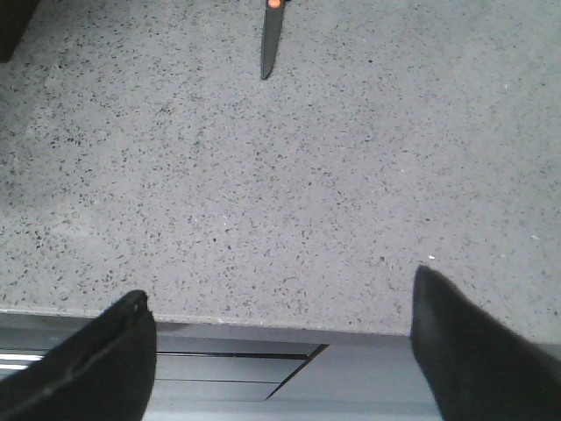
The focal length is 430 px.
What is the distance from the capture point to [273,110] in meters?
0.32

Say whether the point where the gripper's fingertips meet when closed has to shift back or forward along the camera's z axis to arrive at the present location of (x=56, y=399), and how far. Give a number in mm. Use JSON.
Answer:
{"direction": "back", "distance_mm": 48}

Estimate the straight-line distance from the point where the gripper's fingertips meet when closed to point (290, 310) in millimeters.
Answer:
133

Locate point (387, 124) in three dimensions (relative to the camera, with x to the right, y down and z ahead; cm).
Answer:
(8.2, -5.6, 32.3)

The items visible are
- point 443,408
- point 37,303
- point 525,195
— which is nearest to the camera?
point 443,408

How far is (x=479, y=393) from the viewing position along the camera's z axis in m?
0.08

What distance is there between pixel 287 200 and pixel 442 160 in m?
0.12

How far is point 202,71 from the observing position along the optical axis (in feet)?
1.07

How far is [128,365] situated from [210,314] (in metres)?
0.14

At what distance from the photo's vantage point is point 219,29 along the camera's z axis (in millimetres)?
350

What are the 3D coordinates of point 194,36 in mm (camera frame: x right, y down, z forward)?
(-66, -129, 342)

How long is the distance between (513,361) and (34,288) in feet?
0.77

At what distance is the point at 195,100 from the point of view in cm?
31.1

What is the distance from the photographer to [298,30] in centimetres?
36.1

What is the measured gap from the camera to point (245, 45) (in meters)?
0.34

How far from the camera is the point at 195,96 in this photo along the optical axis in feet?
1.02

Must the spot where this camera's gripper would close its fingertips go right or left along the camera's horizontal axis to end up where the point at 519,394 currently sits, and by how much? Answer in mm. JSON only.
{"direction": "right", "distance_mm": 35}

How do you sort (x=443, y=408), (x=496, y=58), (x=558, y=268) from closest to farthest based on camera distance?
(x=443, y=408) → (x=558, y=268) → (x=496, y=58)

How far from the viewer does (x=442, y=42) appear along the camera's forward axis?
378 millimetres

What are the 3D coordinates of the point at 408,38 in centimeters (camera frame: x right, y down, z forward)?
(11.2, -14.0, 37.5)

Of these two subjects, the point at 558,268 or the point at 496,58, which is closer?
the point at 558,268

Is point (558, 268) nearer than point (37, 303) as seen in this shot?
No

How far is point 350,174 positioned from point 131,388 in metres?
0.22

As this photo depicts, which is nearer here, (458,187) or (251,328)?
(251,328)

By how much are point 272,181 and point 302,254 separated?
55mm

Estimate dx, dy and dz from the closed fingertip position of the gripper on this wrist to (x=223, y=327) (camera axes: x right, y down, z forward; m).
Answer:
(-0.033, 0.039, 0.124)

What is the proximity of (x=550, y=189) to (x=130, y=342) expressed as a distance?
317mm
